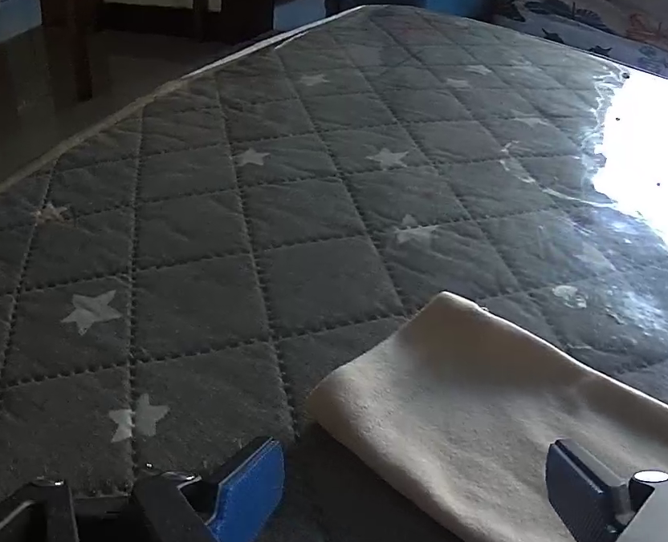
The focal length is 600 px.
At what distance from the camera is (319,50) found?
0.474 m

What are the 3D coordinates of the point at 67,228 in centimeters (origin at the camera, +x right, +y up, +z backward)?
(-13.3, 2.2, -27.5)

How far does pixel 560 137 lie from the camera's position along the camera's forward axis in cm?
36.9

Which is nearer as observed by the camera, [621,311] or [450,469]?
[450,469]

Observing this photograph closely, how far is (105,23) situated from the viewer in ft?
8.994

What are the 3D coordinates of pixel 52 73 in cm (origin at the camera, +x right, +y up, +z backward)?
(-125.1, 86.5, -230.7)

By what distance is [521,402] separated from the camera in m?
0.190

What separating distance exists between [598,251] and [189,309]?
0.191m

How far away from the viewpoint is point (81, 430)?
18.6 cm

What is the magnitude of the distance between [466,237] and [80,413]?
0.603 feet

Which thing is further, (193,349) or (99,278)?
(99,278)

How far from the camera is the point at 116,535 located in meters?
0.085

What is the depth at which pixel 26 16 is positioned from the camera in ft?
10.022

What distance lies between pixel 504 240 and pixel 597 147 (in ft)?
0.475

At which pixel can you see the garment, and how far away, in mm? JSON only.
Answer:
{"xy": [494, 415], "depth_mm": 186}

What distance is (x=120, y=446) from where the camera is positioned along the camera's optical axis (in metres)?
0.182

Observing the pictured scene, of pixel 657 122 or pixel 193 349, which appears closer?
pixel 193 349
